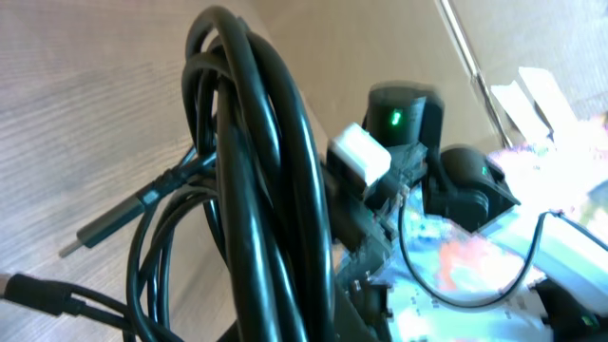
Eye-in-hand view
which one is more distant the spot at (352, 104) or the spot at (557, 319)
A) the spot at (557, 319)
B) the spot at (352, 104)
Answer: B) the spot at (352, 104)
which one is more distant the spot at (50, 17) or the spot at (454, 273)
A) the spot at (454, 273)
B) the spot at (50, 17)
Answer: A) the spot at (454, 273)
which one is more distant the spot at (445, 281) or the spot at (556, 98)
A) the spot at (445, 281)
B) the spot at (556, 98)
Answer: A) the spot at (445, 281)
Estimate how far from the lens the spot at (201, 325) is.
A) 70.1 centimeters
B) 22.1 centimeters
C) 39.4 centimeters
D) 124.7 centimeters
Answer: C) 39.4 centimeters
